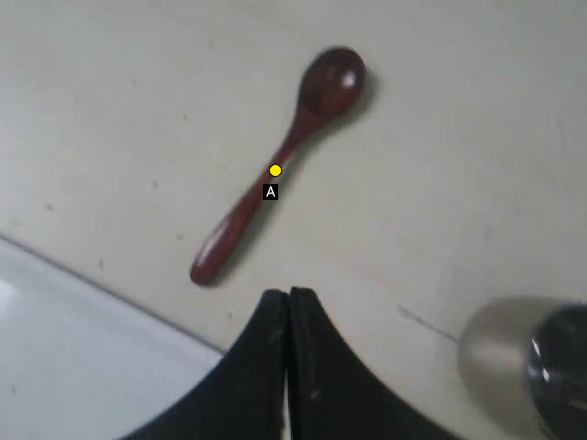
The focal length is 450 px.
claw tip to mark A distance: 178 mm
